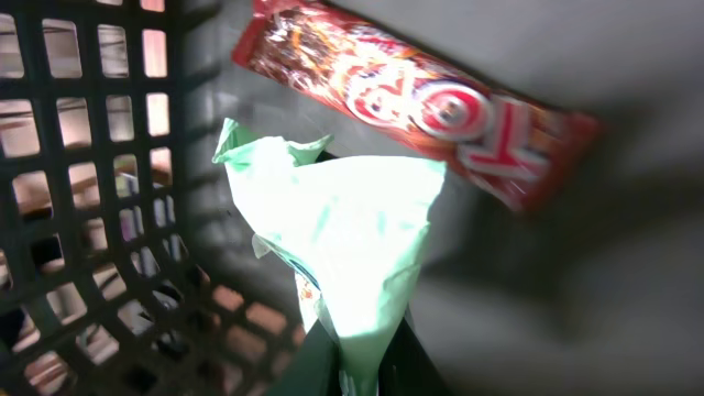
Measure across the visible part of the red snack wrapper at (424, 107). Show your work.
Real span ≈ 17.8 cm
Endpoints: (245, 29), (563, 169)
Span in the image = sqrt((563 - 245)^2 + (169 - 29)^2) = 347 px
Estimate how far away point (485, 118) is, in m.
0.158
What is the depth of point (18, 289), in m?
0.181
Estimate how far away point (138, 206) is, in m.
0.233
